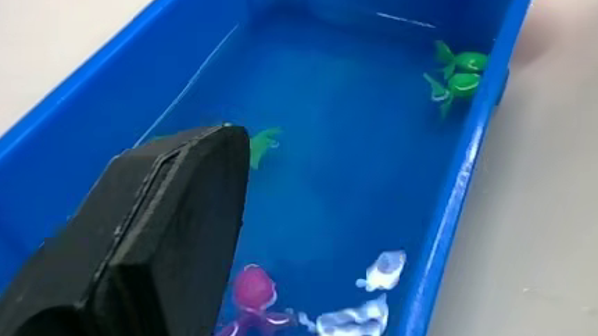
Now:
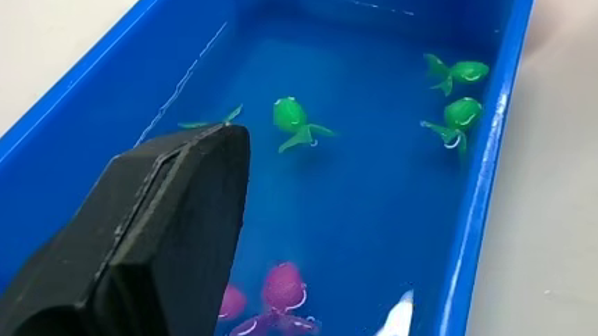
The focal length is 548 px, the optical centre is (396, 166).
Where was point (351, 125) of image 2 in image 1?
[350, 124]
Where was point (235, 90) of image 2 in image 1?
[242, 87]
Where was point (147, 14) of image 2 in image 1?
[162, 12]
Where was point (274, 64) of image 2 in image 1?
[280, 64]
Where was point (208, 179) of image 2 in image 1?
on the gripper
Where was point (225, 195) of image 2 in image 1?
on the gripper
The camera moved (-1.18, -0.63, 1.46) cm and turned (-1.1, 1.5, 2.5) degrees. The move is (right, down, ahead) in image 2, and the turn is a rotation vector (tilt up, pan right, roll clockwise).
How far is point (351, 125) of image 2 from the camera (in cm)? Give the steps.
Same point in image 1: (350, 124)
Lens distortion: small
Corrected for the turn = (350, 124) rotated by (1.1, -1.5, -2.5) degrees = (333, 116)
Disparity in x = 333 - 351 = -18 px
Pixels from centre = 333 - 396 = -63 px
Depth = (focal length * move right - pixels from centre * move ahead) / disparity = (548 * (-1.18) - (-63) * 1.46) / (-18) = (-646.64 - (-91.98)) / (-18) = -554.66 / (-18) = 30.8 cm
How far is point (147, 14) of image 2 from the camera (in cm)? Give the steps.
Same point in image 1: (162, 12)
Lens distortion: small
Corrected for the turn = (162, 12) rotated by (1.1, -1.5, -2.5) degrees = (137, 10)
Disparity in x = 137 - 147 = -10 px
Pixels from centre = 137 - 396 = -259 px
Depth = (focal length * move right - pixels from centre * move ahead) / disparity = (548 * (-1.18) - (-259) * 1.46) / (-10) = (-646.64 - (-378.14)) / (-10) = -268.5 / (-10) = 26.9 cm
